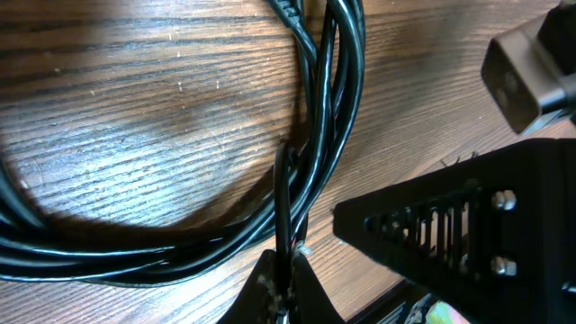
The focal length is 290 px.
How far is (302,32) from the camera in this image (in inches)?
4.04

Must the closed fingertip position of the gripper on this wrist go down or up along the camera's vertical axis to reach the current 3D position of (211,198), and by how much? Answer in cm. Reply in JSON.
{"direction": "up", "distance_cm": 1.8}

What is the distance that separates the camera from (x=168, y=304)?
0.147 metres

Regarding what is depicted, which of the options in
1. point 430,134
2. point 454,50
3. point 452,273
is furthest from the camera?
point 430,134

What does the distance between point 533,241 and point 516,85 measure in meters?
0.071

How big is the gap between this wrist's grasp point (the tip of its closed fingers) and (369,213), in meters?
0.049

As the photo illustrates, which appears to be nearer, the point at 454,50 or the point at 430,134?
the point at 454,50

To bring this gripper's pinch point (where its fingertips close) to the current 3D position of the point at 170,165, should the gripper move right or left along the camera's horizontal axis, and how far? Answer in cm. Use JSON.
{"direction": "left", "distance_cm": 4.3}

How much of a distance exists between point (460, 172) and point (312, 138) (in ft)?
0.188

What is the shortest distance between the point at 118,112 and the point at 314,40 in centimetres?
7.4

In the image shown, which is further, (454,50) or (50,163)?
(454,50)

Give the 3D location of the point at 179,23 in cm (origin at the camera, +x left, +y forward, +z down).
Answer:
(3.2, 8.6, -4.1)

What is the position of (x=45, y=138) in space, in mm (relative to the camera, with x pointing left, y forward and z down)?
(69, 82, -7)

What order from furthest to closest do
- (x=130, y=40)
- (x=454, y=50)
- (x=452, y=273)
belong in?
(x=454, y=50) → (x=452, y=273) → (x=130, y=40)

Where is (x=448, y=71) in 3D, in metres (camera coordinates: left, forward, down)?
(-0.098, 0.178, -0.056)

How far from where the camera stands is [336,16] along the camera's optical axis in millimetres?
100

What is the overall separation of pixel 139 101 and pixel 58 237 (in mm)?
53

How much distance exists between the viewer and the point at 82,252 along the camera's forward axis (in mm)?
98

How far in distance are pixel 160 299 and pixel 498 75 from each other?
7.51 inches

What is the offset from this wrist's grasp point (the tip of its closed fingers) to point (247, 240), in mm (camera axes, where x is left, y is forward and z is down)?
(18, 35, 1)

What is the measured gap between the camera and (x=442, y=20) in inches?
5.94

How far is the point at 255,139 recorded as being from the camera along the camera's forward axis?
0.123m

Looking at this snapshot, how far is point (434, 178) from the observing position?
0.367 feet

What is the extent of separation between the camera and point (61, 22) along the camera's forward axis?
0.234ft

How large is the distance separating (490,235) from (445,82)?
119mm

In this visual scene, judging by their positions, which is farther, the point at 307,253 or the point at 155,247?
the point at 307,253

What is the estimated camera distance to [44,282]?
3.74 inches
